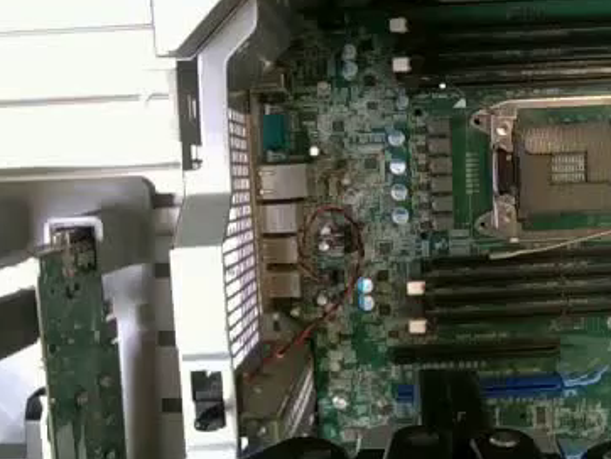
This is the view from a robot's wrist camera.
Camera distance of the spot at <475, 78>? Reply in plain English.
34.3 cm, roughly.
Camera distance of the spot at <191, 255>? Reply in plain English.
21.7 cm, roughly.
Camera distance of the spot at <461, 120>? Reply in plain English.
34.9 cm, roughly.
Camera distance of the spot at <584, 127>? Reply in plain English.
33.9 cm, roughly.
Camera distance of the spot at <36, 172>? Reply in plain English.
40.1 cm, roughly.
